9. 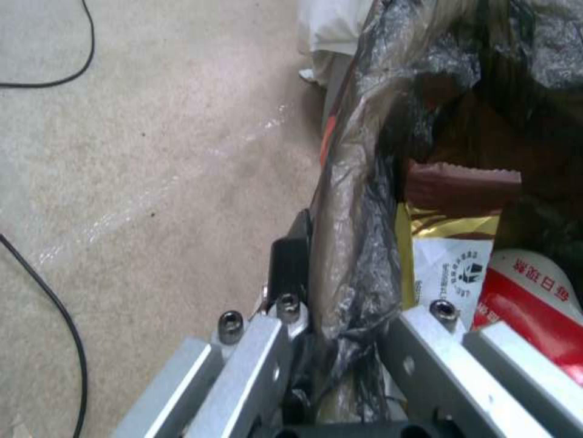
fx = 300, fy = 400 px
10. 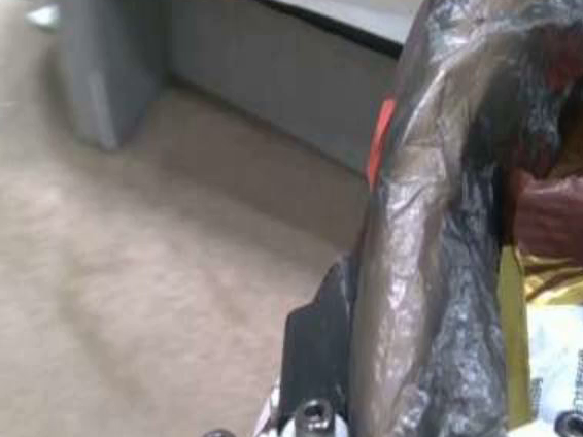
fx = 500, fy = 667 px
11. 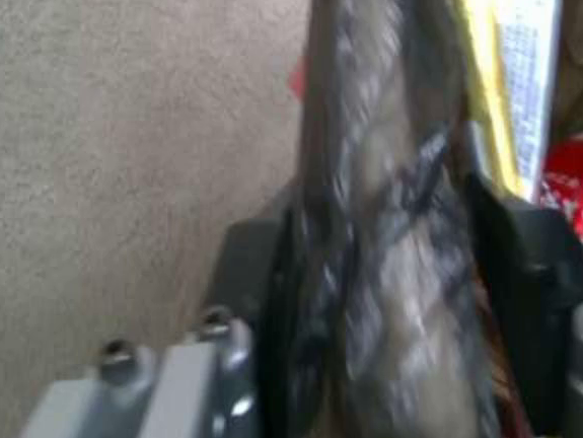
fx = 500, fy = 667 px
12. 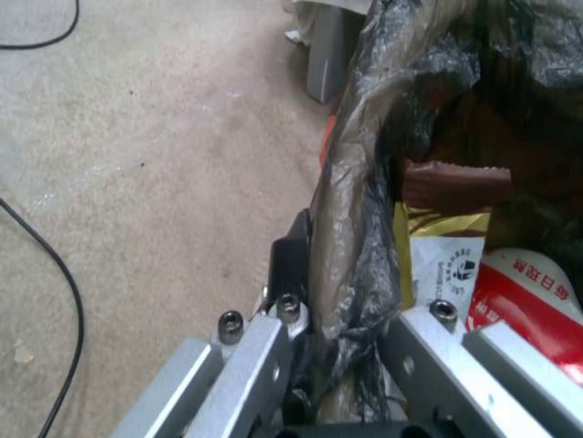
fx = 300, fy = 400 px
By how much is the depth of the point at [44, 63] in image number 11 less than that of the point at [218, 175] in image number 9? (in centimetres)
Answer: 26
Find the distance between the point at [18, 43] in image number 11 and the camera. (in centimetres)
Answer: 34
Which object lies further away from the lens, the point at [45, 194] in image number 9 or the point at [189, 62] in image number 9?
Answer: point at [189, 62] in image number 9
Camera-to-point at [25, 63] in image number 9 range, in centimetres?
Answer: 69
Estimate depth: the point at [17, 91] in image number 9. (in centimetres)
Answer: 65
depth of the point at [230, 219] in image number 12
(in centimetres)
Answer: 52
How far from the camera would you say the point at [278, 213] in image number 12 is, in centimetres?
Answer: 54
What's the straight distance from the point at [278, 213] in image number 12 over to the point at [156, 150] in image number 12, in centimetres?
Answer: 26
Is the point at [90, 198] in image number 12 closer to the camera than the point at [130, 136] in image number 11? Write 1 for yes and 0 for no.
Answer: 0
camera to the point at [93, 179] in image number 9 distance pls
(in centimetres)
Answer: 55
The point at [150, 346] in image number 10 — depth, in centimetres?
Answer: 51
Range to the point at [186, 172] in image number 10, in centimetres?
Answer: 66
